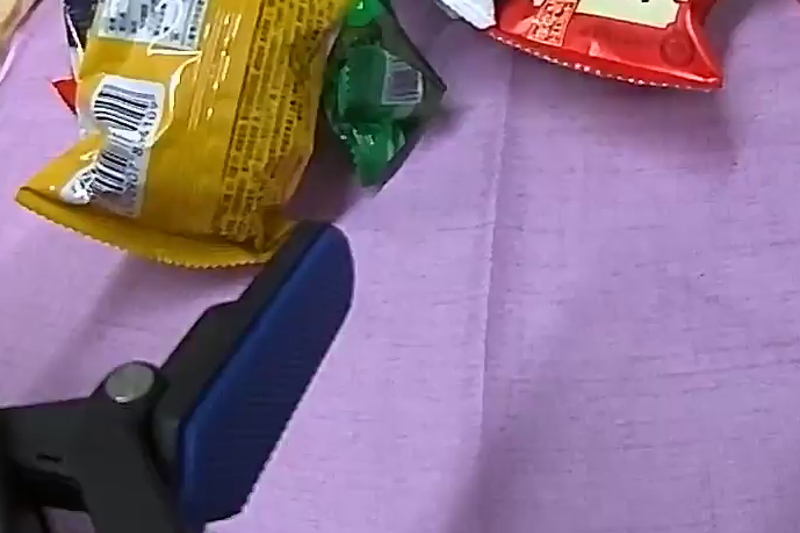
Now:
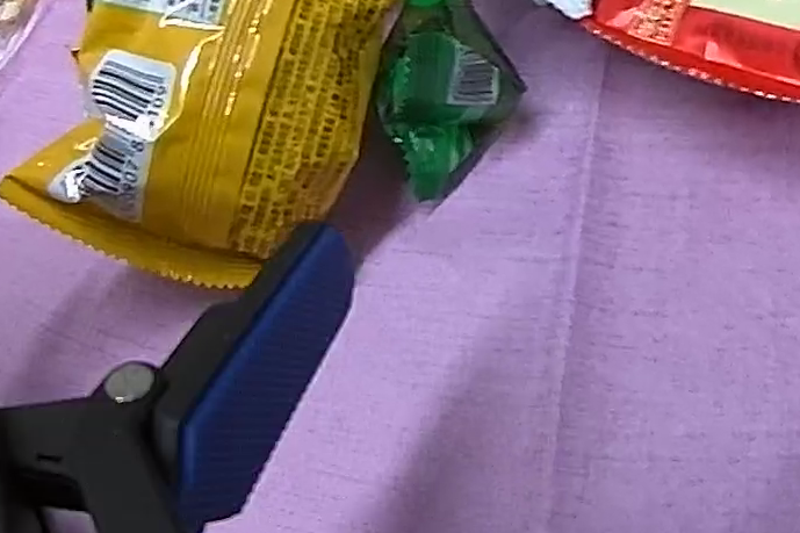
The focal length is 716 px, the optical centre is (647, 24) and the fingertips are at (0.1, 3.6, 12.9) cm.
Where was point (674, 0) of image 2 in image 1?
[563, 8]
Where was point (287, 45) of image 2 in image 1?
[252, 63]
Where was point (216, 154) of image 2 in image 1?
[200, 154]
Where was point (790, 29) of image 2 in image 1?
[656, 27]
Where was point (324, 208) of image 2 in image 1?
[288, 194]
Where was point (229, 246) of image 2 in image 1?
[213, 231]
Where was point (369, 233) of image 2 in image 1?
[325, 215]
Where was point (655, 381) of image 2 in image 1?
[559, 319]
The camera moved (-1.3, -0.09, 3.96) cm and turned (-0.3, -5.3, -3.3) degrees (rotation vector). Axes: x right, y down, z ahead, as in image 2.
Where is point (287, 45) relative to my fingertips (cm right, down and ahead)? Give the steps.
Match in image 1: (252, 63)
Lens distortion: too large to triangulate
Estimated depth: about 14.3 cm
Right of the camera: about -7.9 cm
Down from the camera: about 0.5 cm
From the fingertips = (right, down, depth) - fingertips = (-7.9, 0.5, 14.3) - (0.1, 3.6, 12.9) = (-8.0, -3.1, 1.4) cm
Between the fingers? no
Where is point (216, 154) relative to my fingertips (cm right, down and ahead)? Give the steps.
Match in image 1: (200, 154)
Lens distortion: too large to triangulate
Estimated depth: about 12.9 cm
Right of the camera: about -9.1 cm
Down from the camera: about 2.7 cm
From the fingertips = (right, down, depth) - fingertips = (-9.1, 2.7, 12.9) - (0.1, 3.6, 12.9) = (-9.2, -0.9, 0.0) cm
Between the fingers? no
